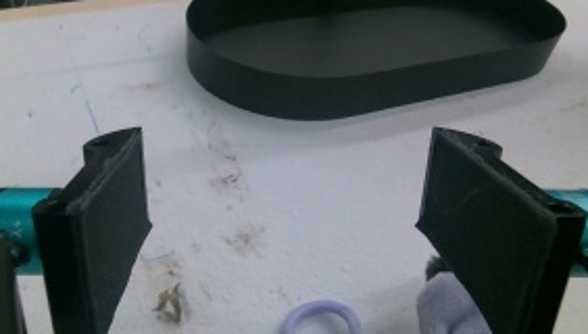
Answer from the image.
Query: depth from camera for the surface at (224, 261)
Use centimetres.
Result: 19.3cm.
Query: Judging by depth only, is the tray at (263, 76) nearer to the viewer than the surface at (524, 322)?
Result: No.
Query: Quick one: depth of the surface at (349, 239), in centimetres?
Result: 21.1cm.
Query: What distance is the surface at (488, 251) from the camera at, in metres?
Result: 0.091m.
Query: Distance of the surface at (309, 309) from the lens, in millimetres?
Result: 179mm.
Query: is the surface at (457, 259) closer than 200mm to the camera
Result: Yes.
